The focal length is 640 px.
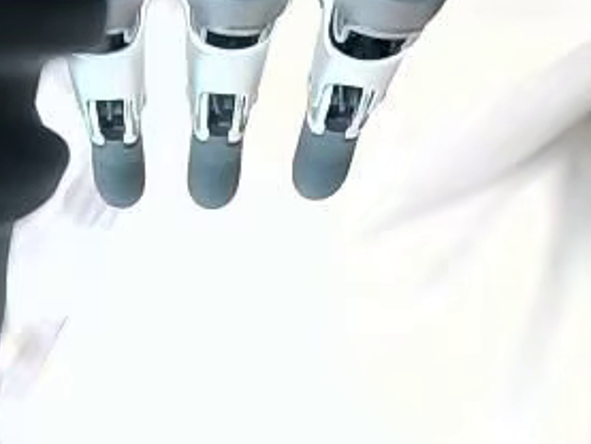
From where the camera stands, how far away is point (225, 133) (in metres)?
0.173

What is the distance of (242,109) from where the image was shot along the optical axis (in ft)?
0.545

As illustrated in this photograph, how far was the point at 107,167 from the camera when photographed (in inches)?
6.65

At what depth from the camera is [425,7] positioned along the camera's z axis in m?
0.108

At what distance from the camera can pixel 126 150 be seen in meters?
0.165

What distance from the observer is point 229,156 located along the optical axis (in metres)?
0.183
